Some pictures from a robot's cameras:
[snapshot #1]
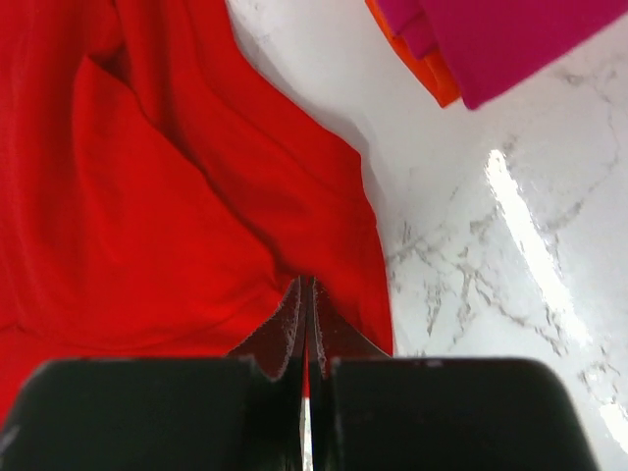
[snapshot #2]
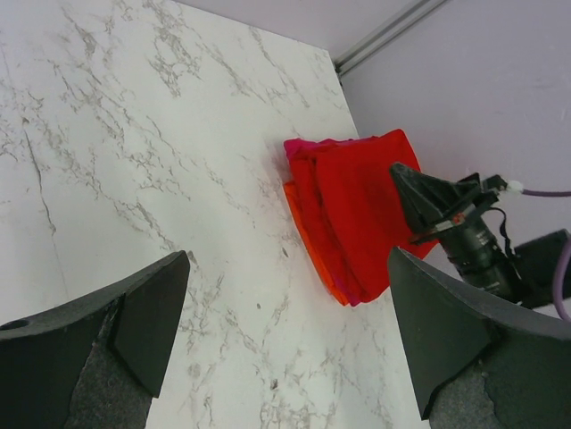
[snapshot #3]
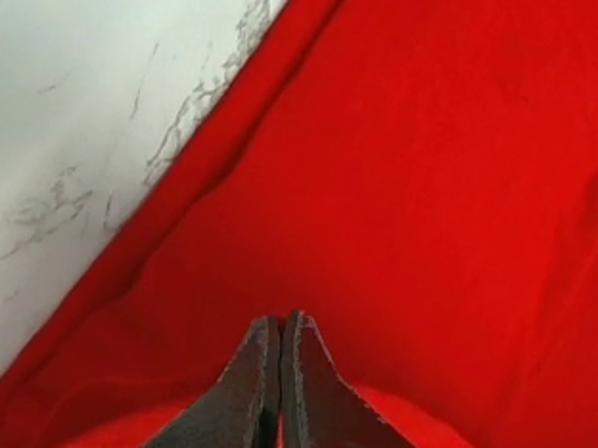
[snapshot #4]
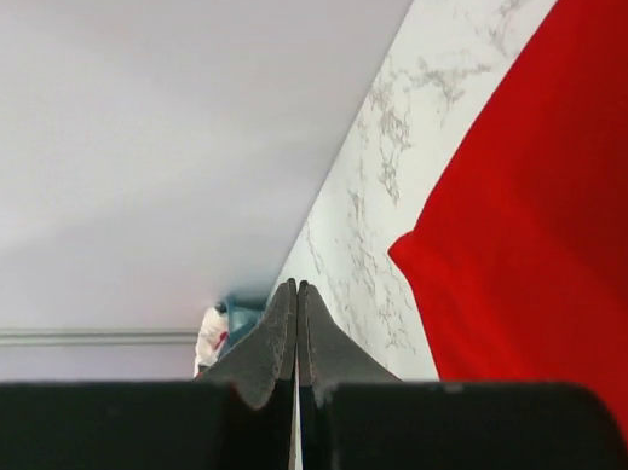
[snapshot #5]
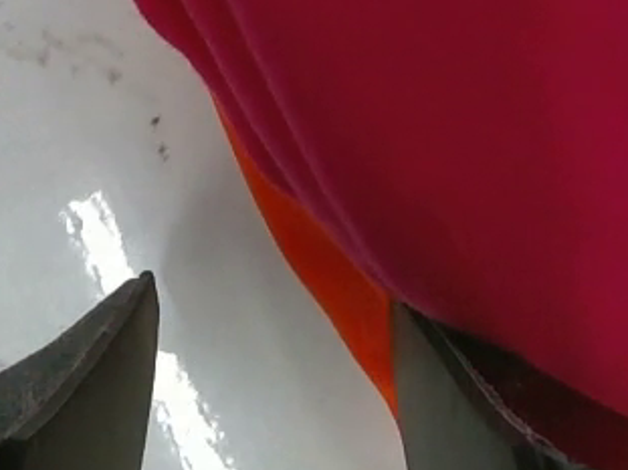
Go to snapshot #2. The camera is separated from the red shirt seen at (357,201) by eighteen inches.
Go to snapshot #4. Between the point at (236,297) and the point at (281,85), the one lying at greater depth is the point at (236,297).
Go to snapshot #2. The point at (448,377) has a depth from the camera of four inches.
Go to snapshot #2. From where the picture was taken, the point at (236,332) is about fourteen inches away.
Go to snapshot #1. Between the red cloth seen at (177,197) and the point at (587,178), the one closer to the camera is the point at (587,178).
